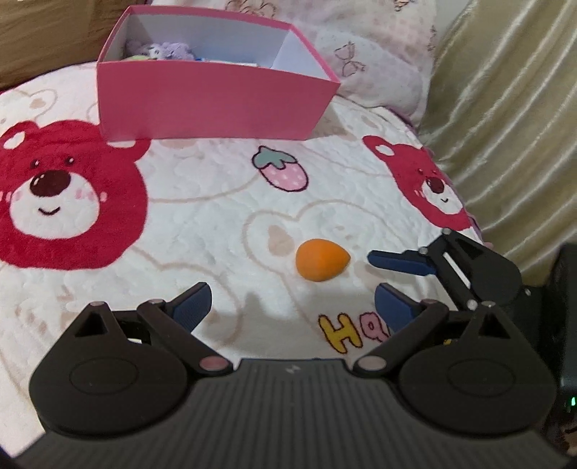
If a person described the sponge as being to the left of the purple plush toy here, did they get it right?
Options: no | yes
Answer: no
If the image centre were the origin and the x-axis pointed right, would the purple plush toy's x value be negative or positive?
Options: negative | positive
Answer: negative
